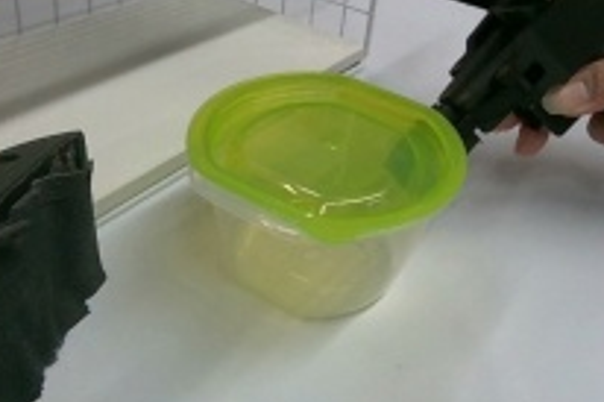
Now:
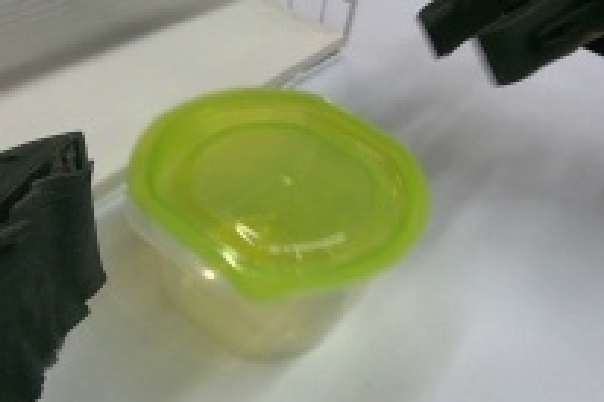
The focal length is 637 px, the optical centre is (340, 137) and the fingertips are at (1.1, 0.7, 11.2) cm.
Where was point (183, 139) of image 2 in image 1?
[232, 119]
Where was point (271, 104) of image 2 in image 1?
[307, 86]
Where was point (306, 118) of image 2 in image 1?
[341, 96]
